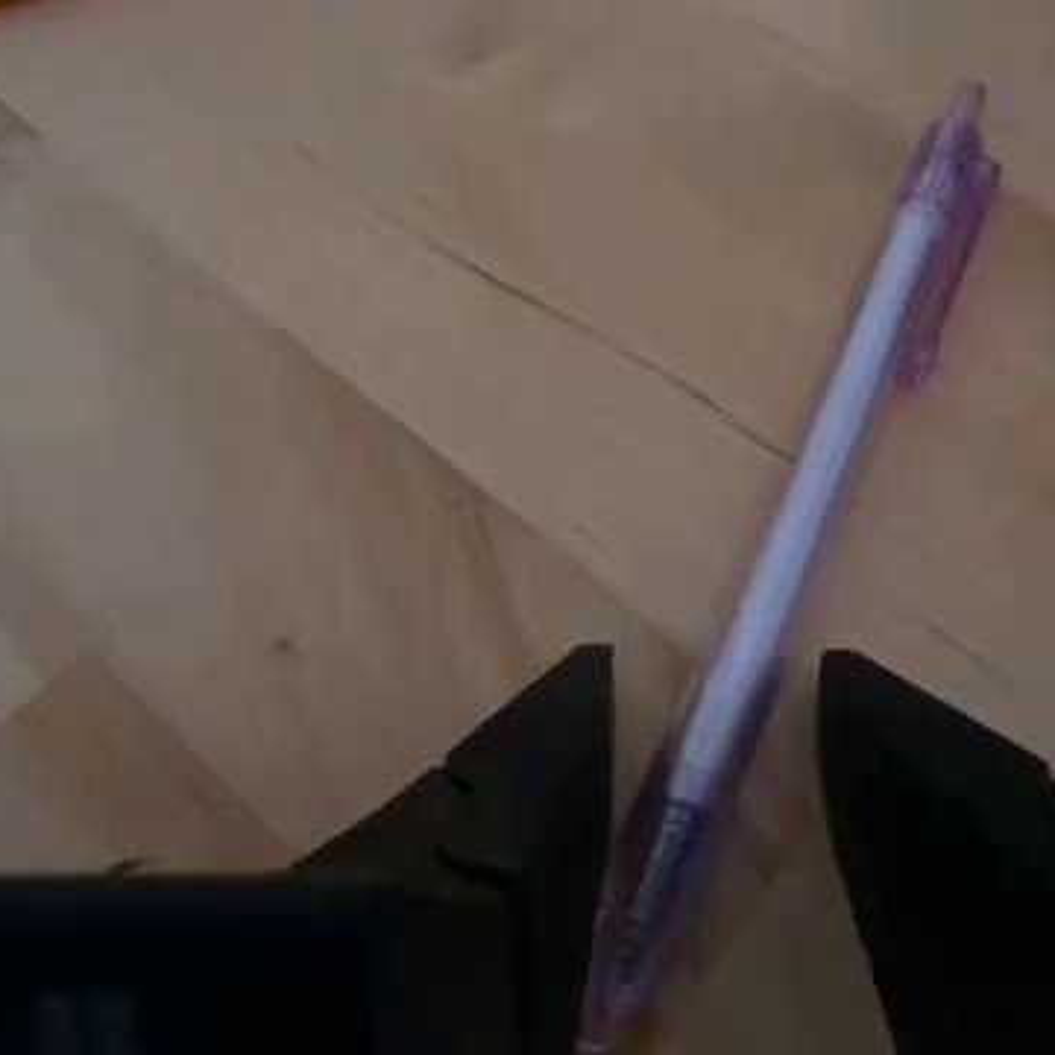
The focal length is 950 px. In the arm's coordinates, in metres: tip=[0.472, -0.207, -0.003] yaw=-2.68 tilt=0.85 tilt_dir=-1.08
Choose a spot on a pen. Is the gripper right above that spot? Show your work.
Pen: pixel (660, 863)
Going straight down, the gripper lands at: (732, 703)
Gap right in the picture ~ -0.008 m
Gap up in the picture ~ -0.018 m
Picture right, in the arm's axes = (cos(yaw), sin(yaw)) = (cos(-2.68), sin(-2.68)) = (-0.895, -0.445)
Picture up, in the arm's axes = (-sin(yaw), cos(yaw)) = (0.445, -0.895)
Move = gap right * picture right + gap up * picture up = -0.008 * (-0.895, -0.445) + (-0.018) * (0.445, -0.895) = (-0.001, 0.020) m
Target = tip + move = (0.472, -0.207) + (-0.001, 0.020) = (0.471, -0.187) m
Distance to move = sqrt((-0.001)**2 + 0.020**2) = 0.02002 m
Lined up (within 0.02 m)? 0.02002 >= 0.02, so no
